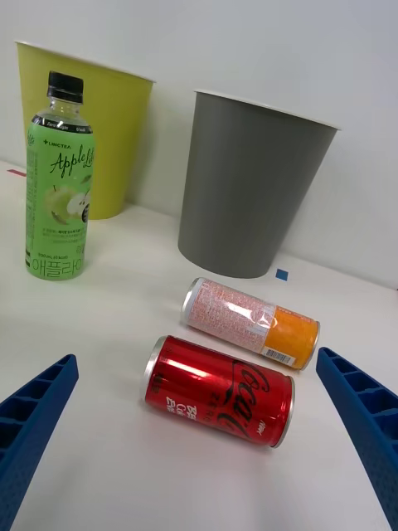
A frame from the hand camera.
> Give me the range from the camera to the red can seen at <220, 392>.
Approx. 8.8in
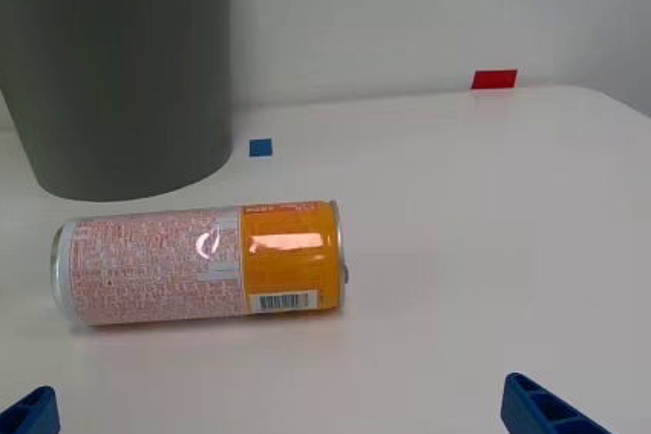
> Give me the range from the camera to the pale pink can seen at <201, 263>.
Approx. 10.6in
